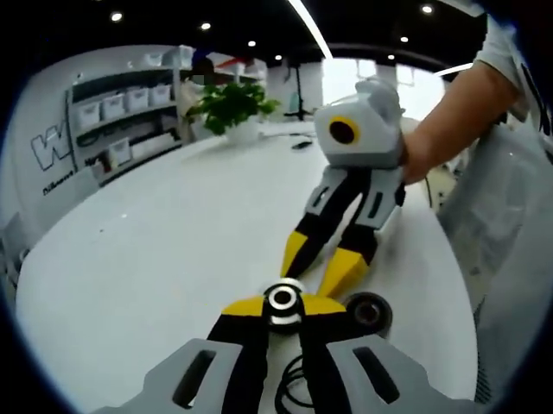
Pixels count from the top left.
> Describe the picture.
A wide-angle view shows a gripper holding a round metal part over a white table while a person's hand holds a second, similar gripper, with a plant and shelves behind.
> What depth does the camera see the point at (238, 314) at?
8cm
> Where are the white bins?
On the shelves by the wall
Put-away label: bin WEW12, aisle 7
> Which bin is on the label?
WEW12
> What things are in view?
Two grippers with yellow tips, small round ring-shaped parts, a black cable, a white table, a green plant, shelves with white bins and a person's arm.
